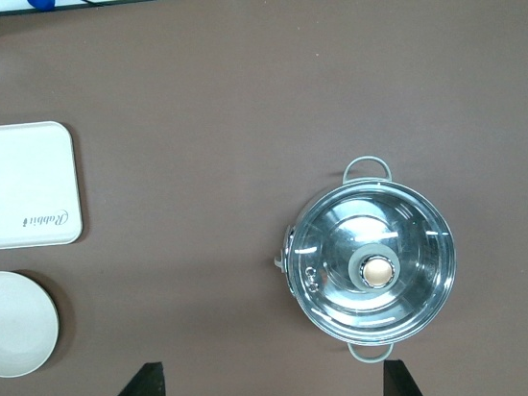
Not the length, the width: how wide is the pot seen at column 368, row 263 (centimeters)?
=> 24.2
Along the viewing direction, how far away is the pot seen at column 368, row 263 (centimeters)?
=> 48.9
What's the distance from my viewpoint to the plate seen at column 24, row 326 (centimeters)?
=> 69.1
